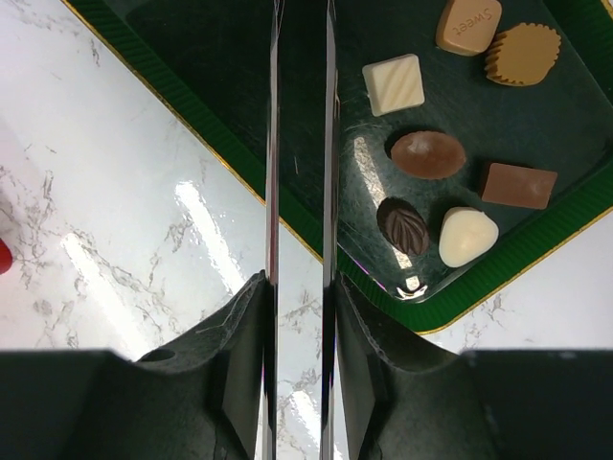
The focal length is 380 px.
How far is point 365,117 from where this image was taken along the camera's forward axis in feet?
0.679

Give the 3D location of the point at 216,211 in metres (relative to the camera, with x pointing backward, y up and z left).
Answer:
(-0.230, 0.012, 0.054)

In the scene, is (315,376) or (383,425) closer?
(383,425)

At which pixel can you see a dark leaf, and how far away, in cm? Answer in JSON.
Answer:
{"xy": [403, 225], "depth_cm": 20.9}

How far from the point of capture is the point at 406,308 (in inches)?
9.43

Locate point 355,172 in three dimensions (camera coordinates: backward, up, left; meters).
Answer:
(-0.217, 0.034, -0.030)

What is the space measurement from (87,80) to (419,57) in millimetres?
183

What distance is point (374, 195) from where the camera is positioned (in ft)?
0.725

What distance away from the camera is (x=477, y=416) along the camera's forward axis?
0.034 meters

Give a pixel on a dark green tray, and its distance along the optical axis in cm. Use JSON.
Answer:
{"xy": [536, 240], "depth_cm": 21.4}

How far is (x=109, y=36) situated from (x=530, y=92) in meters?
0.219

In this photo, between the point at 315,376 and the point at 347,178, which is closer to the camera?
the point at 347,178

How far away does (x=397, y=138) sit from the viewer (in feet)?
0.689

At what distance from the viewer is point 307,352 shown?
0.261 m

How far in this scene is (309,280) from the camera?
0.798 ft

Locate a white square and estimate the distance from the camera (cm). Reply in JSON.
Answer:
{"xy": [394, 84], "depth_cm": 18.5}

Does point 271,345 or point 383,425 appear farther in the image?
point 271,345

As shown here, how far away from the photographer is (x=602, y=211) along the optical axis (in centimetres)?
19.8

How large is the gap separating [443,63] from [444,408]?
0.198m

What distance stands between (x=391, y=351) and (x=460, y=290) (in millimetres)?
172
